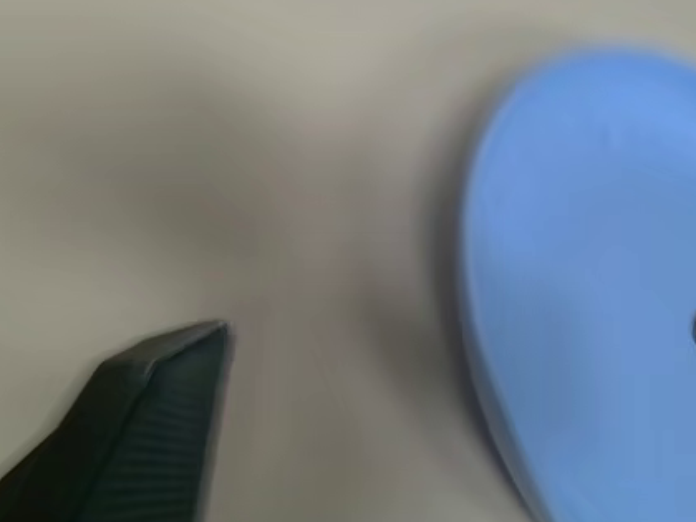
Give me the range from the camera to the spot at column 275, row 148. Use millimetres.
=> About 164 millimetres.
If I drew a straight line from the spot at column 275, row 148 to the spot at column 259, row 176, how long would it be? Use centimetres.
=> About 1.0 centimetres.
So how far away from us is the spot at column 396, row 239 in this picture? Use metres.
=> About 0.168 metres.
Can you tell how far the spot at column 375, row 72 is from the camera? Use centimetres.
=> About 19.1 centimetres.
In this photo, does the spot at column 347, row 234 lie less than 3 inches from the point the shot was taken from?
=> No.
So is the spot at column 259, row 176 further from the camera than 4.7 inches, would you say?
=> Yes.
